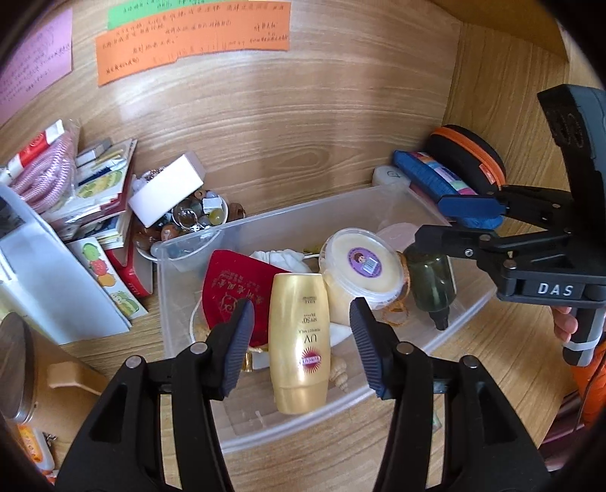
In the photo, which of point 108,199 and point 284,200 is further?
point 284,200

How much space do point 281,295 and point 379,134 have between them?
0.30 meters

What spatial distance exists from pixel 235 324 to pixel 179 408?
4.9 centimetres

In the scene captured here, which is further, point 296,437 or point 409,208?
point 409,208

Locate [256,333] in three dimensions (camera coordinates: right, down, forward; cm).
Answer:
(-3.1, 6.0, 14.6)

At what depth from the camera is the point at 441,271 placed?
157mm

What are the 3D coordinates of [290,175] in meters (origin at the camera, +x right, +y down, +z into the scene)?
(-0.017, -0.095, 0.309)

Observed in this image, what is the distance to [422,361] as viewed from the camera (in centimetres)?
6.4

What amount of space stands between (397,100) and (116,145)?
0.38m

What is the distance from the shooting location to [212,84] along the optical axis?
0.613 ft

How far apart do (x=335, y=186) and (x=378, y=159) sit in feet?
0.30

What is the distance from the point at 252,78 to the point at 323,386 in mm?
293

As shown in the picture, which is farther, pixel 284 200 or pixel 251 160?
pixel 284 200

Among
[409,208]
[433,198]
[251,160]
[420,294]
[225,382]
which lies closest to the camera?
[225,382]

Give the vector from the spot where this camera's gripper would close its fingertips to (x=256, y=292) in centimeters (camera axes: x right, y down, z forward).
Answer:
(-3.2, -0.1, 2.9)

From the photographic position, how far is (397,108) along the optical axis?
298 millimetres

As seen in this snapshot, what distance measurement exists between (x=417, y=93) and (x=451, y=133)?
8.6 cm

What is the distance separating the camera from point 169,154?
0.22 meters

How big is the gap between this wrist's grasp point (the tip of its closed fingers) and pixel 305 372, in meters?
0.05

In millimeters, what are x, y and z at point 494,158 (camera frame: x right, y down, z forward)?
(289, -130, 244)

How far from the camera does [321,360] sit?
14.5 centimetres

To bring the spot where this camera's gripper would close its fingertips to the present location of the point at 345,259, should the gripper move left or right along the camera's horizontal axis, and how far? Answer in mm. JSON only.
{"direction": "right", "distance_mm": 31}

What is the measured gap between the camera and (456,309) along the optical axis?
216 mm

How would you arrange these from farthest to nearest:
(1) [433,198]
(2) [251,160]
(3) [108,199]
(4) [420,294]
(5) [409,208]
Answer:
1. (1) [433,198]
2. (2) [251,160]
3. (5) [409,208]
4. (4) [420,294]
5. (3) [108,199]

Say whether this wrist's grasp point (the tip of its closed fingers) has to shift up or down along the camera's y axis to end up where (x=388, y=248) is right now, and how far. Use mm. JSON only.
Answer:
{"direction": "up", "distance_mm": 32}

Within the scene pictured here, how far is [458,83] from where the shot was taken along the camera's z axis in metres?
0.27

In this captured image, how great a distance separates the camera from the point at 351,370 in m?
0.18
